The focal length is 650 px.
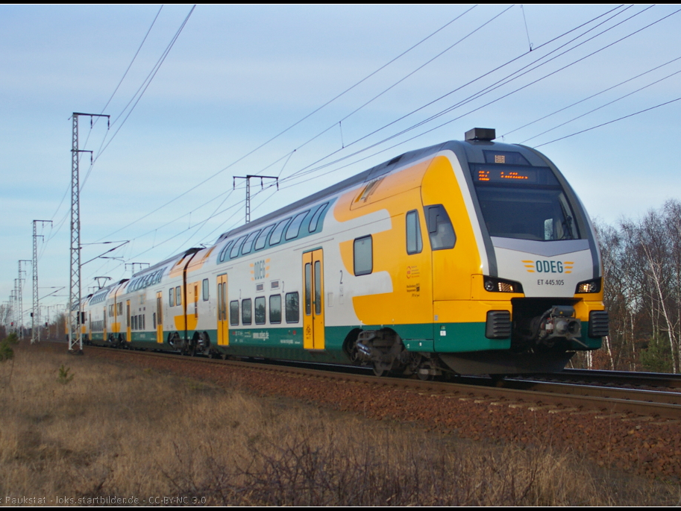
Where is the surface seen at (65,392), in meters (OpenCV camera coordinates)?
(-5.90, 2.93, 14.02)

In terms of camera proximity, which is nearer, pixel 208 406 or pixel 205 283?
pixel 208 406

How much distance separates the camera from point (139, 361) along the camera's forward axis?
2471 cm

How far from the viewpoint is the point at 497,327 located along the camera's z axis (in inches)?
359

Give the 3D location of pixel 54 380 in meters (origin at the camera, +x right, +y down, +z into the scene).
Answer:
(-7.42, 3.23, 16.95)

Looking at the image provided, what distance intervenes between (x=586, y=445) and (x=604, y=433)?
0.40 meters

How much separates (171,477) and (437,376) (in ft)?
24.4

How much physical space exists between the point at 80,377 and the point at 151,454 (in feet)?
38.1

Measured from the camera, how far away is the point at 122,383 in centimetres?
1500

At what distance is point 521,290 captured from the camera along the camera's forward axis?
9403 mm

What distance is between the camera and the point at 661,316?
38.7 meters

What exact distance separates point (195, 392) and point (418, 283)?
17.8 ft

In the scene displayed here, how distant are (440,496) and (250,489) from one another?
4.54 ft

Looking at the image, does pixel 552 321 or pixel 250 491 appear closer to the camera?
pixel 250 491

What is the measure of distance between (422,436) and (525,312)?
297 centimetres

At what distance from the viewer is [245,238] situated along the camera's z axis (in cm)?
1930

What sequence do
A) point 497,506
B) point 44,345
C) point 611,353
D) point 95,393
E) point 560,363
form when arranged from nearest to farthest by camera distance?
point 497,506 < point 560,363 < point 95,393 < point 611,353 < point 44,345

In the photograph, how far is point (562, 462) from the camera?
529 cm

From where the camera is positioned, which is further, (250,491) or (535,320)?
(535,320)

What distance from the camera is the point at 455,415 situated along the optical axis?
852cm

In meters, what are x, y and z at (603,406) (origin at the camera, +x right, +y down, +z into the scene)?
(3.23, 1.85, 7.93)

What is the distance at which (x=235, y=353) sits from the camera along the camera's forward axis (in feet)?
63.9

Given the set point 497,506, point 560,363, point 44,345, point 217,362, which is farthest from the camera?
point 44,345
